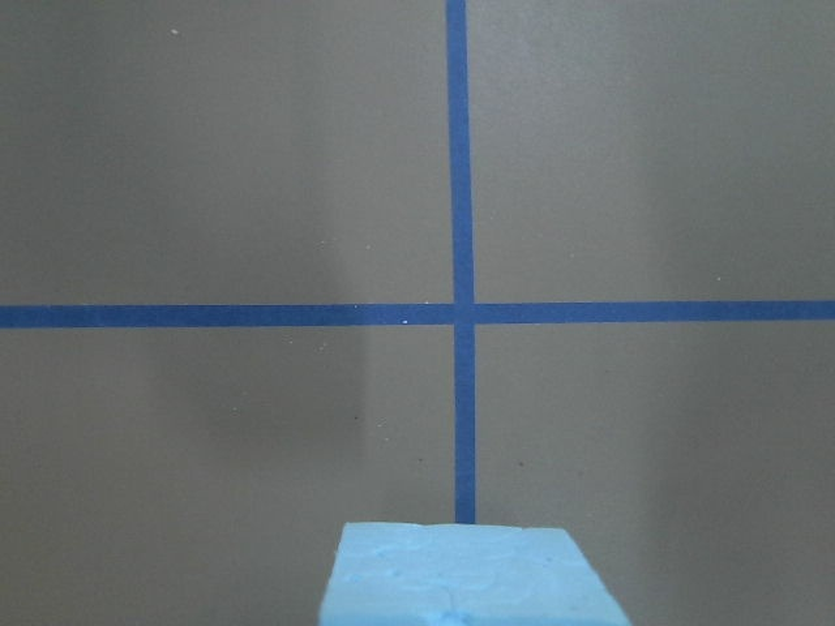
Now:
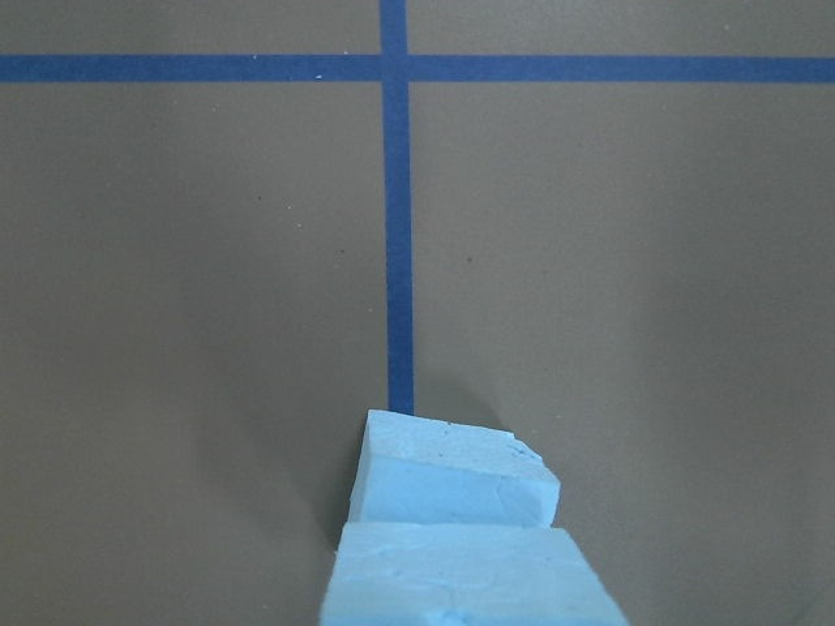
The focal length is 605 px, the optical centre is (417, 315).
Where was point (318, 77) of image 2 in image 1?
[405, 322]
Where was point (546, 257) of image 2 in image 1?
[582, 461]
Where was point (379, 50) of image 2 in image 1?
[452, 300]
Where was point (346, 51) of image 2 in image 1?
[426, 301]
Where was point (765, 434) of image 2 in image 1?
[756, 600]
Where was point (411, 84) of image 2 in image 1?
[477, 326]
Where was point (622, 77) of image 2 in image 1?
[640, 319]
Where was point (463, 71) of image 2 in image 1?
[517, 315]
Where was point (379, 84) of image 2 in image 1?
[451, 326]
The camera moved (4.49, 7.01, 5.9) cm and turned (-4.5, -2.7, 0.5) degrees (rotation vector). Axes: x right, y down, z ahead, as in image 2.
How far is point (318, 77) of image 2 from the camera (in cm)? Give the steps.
Same point in image 1: (405, 322)
Lens distortion: small
Without the rotation = (405, 322) rotated by (4.5, 2.7, -0.5) degrees = (433, 274)
Parallax in y = 274 − 77 = 197 px
Pixels from centre = 274 − 315 = -41 px
Depth = (focal length × move down − pixels from centre × move ahead) / parallax = (605 × 7.01 − (-41) × 5.9) / 197 = (4241.05 − (-241.9)) / 197 = 4482.95 / 197 = 22.8 cm
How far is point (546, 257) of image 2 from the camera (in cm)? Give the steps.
Same point in image 1: (582, 461)
Lens distortion: small
Without the rotation = (582, 461) rotated by (4.5, 2.7, -0.5) degrees = (611, 412)
Parallax in y = 412 − 257 = 155 px
Pixels from centre = 412 − 315 = 97 px
Depth = (focal length × move down − pixels from centre × move ahead) / parallax = (605 × 7.01 − 97 × 5.9) / 155 = (4241.05 − 572.3) / 155 = 3668.75 / 155 = 23.7 cm
